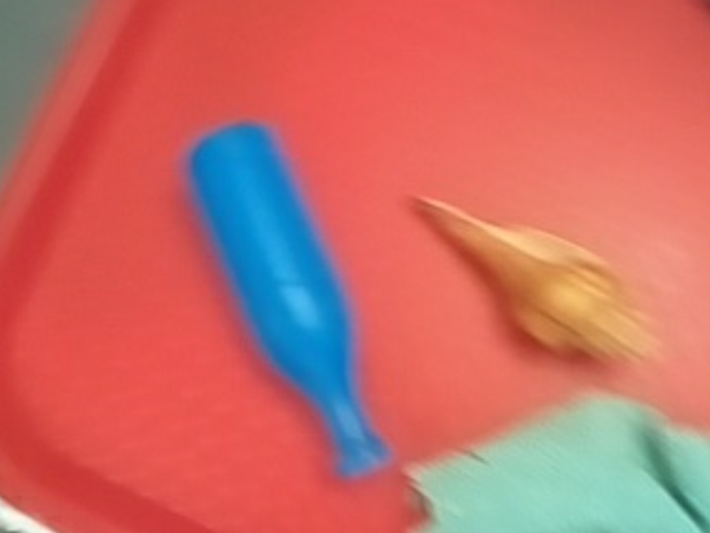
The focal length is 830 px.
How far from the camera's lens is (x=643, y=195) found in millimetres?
260

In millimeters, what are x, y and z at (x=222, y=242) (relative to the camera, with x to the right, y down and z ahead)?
(-41, -7, 257)

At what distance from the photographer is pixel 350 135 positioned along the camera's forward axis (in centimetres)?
27.7

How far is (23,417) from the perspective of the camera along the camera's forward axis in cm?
27.3

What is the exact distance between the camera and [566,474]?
0.238 m

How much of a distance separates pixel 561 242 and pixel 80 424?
0.164 meters

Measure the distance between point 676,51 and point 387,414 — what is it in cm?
15.5

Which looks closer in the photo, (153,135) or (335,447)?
(335,447)

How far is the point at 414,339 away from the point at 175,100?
0.116m

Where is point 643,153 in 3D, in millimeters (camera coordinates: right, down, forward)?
(94, -37, 262)

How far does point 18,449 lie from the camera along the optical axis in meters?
0.265

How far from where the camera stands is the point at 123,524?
25.4cm

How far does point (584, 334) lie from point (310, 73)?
130 millimetres

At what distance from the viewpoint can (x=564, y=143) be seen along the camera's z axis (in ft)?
0.875

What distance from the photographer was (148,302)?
276 millimetres

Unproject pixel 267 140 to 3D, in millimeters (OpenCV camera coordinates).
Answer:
(-28, -40, 262)

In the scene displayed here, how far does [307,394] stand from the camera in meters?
0.245

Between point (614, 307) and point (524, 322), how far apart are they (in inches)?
1.06

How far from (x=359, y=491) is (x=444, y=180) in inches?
4.06

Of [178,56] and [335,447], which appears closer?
[335,447]
